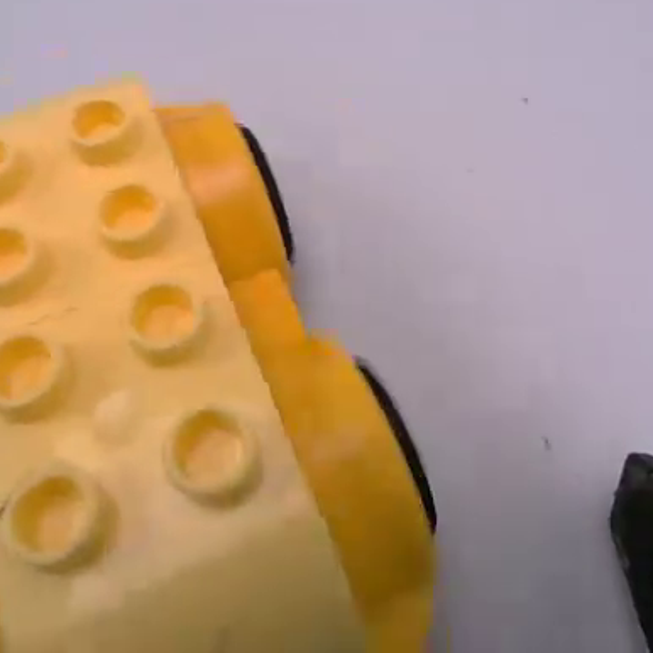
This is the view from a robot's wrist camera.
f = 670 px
Q: Give the distance from the end effector fingertips to the yellow car near (117,367). In inches, please.
A: 1.5
